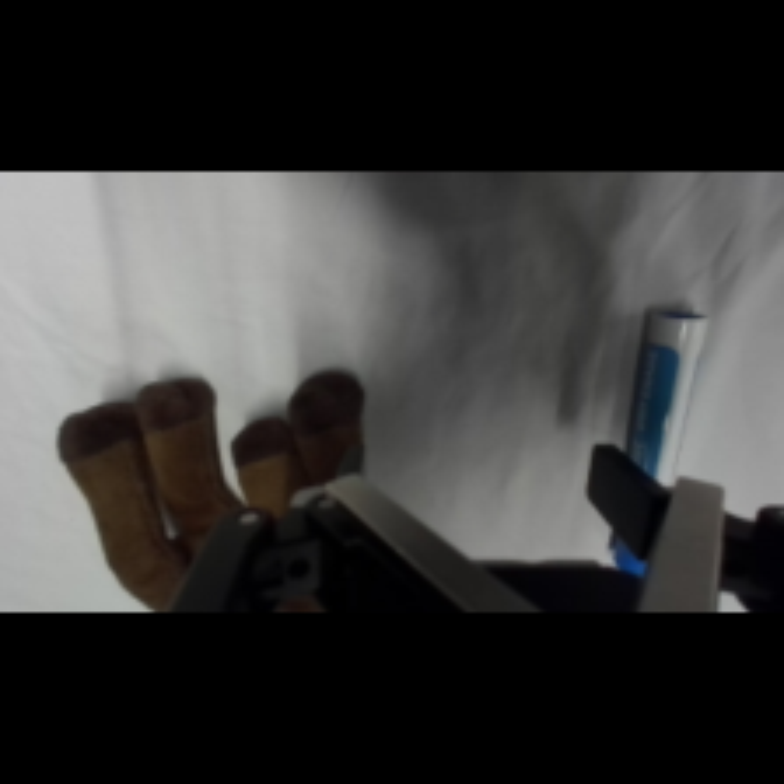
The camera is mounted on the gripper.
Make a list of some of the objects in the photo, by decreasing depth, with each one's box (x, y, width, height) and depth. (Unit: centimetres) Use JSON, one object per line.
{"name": "brown sock", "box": [136, 378, 106, 175], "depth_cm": 18.0}
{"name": "brown sock", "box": [287, 371, 77, 112], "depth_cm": 17.9}
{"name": "brown sock", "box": [231, 420, 77, 98], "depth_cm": 17.9}
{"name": "brown sock", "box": [60, 402, 129, 207], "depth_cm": 17.2}
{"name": "blue and white marker", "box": [612, 312, 95, 266], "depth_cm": 16.7}

